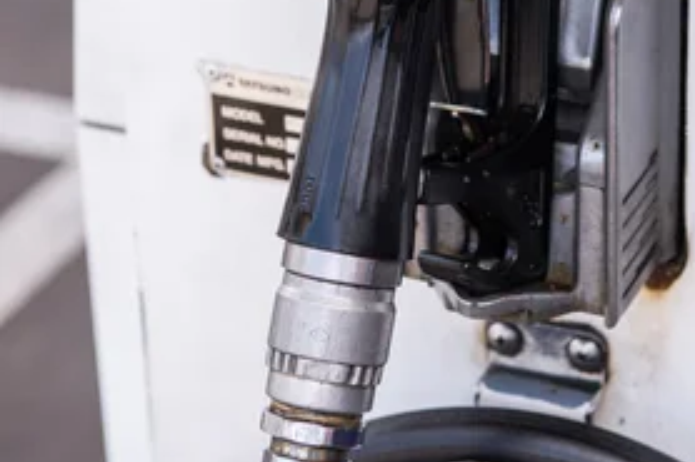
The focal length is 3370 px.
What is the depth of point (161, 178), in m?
1.54
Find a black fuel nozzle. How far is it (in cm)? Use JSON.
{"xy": [391, 23], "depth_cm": 129.2}
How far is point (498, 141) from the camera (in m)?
1.36
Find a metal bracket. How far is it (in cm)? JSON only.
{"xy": [543, 368], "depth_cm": 149.5}
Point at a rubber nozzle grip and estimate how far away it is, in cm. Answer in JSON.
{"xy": [366, 121], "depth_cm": 129.7}
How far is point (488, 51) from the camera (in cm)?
135.1
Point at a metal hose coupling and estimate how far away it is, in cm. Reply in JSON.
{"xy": [321, 385], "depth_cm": 130.8}
